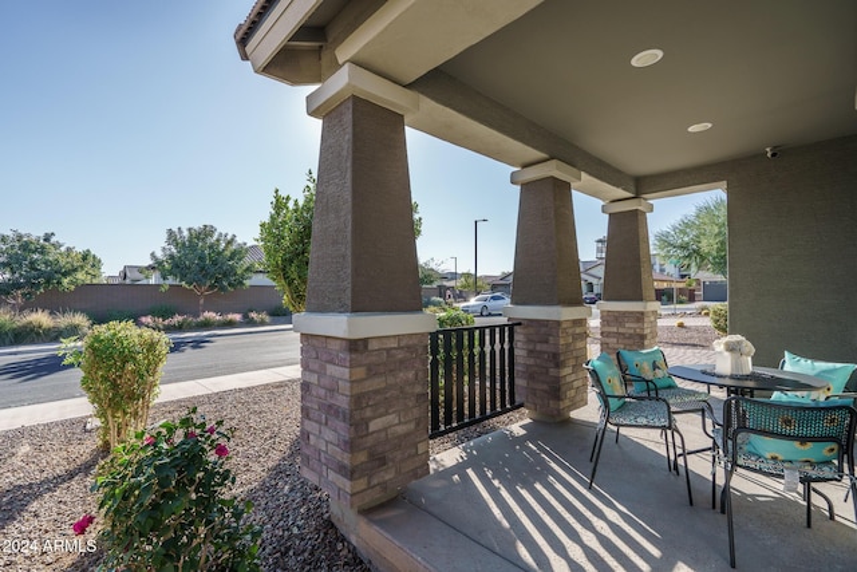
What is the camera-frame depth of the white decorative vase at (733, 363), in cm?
291.0
